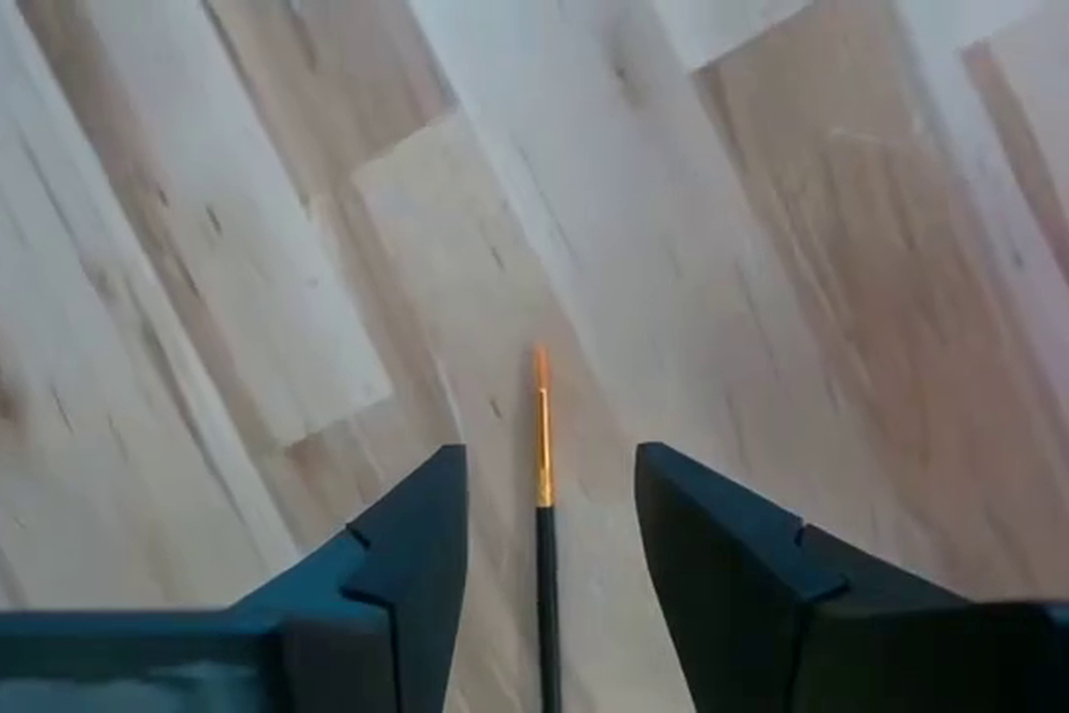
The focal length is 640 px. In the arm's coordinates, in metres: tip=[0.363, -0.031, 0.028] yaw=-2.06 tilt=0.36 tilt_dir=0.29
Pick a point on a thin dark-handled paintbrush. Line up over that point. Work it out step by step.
Thin dark-handled paintbrush: pixel (543, 424)
Spot straight below the gripper: (590, 422)
Error right in the picture ≈ -0.011 m
Error up in the picture ≈ -0.001 m
Picture right, in the arm's axes = (cos(yaw), sin(yaw)) = (cos(-2.06), sin(-2.06)) = (-0.470, -0.883)
Picture up, in the arm's axes = (-sin(yaw), cos(yaw)) = (0.883, -0.470)
Move = error right × picture right + error up × picture up = -0.011 × (-0.470, -0.883) + (-0.001) × (0.883, -0.470) = (0.004, 0.010) m
New position = tip + move = (0.363, -0.031) + (0.004, 0.010) = (0.367, -0.021) m
Distance to move = √(0.004² + 0.010²) = 0.011 m
Already lined up (within 0.02 m)? 0.011 < 0.02, so yes
